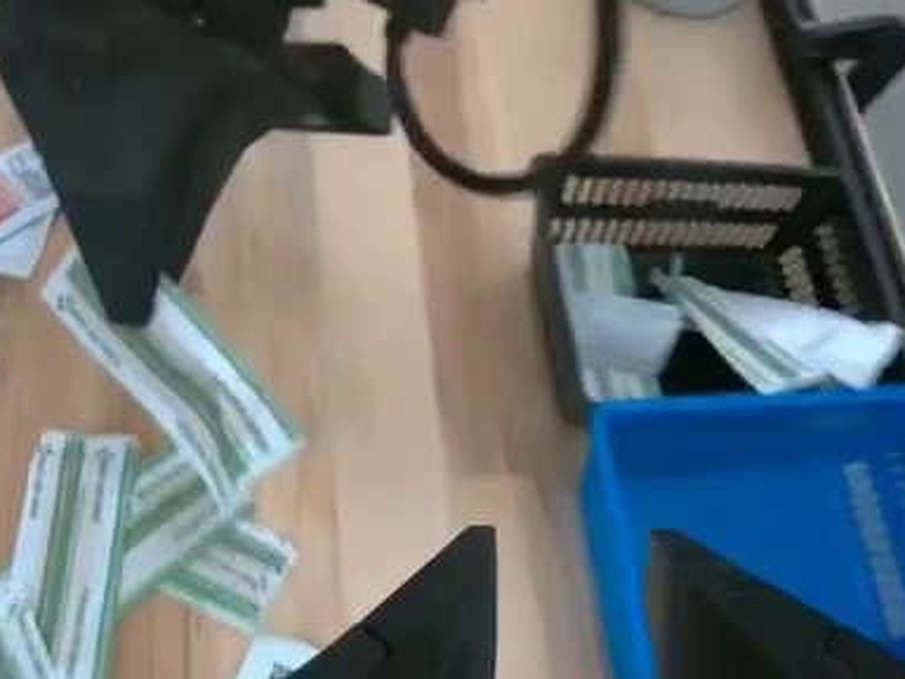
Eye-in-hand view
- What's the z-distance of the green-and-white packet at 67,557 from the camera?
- 25.9 centimeters
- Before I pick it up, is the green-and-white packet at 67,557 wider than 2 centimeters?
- Yes
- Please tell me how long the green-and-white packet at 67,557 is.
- 7.7 centimeters
